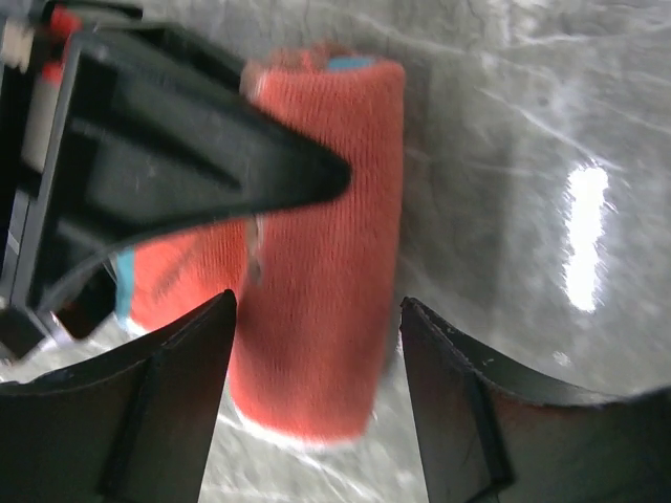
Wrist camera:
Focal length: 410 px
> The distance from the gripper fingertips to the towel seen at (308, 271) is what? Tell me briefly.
It's 19 millimeters.
